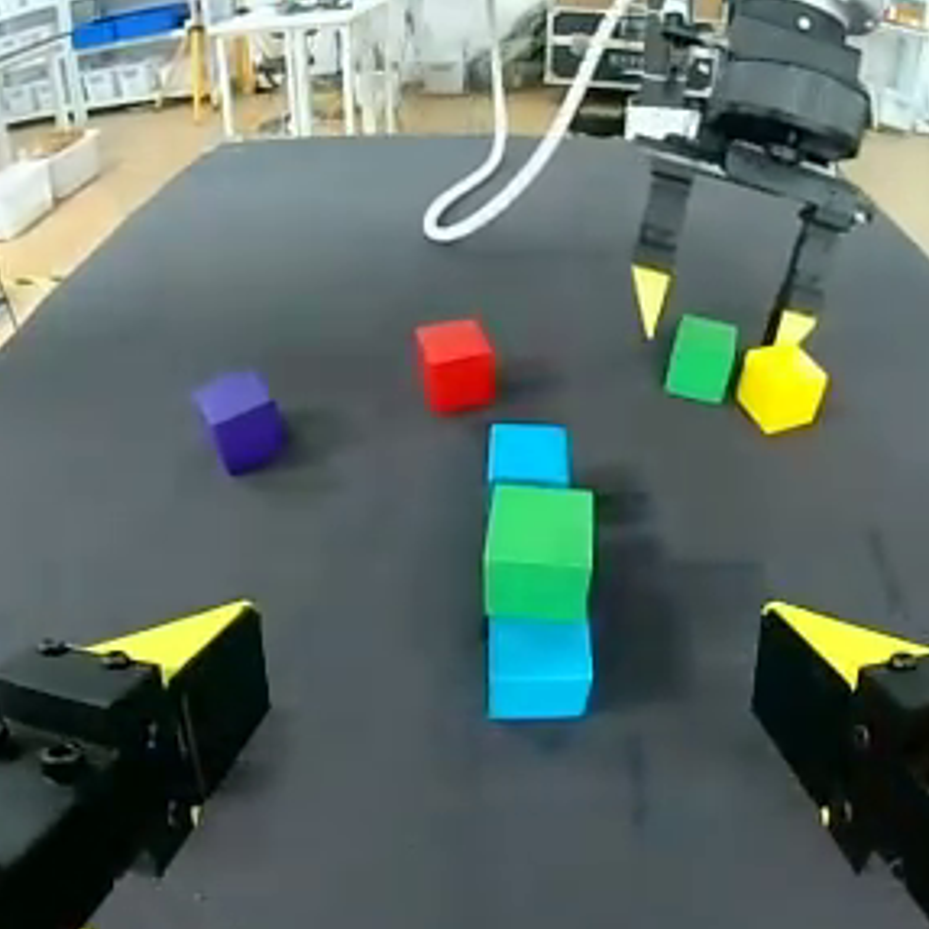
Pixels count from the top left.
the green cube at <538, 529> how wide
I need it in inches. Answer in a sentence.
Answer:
The physical width of the green cube at <538, 529> comes out to 1.1 inches.
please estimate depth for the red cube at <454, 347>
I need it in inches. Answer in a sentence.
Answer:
Along the camera's viewing axis, the red cube at <454, 347> is 12.4 inches out.
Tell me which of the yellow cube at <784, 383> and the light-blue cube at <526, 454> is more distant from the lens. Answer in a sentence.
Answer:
Between the yellow cube at <784, 383> and the light-blue cube at <526, 454>, the one lying at greater depth is the yellow cube.
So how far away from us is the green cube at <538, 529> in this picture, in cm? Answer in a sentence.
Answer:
In this image, the depth of the green cube at <538, 529> is roughly 19.2 centimetres.
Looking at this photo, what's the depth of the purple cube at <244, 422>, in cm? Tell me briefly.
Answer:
The purple cube at <244, 422> sits 27.3 centimetres from the camera.
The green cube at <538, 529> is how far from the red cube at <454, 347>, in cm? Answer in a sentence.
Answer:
The Euclidean distance from the red cube at <454, 347> to the green cube at <538, 529> measures 14.1 centimetres.
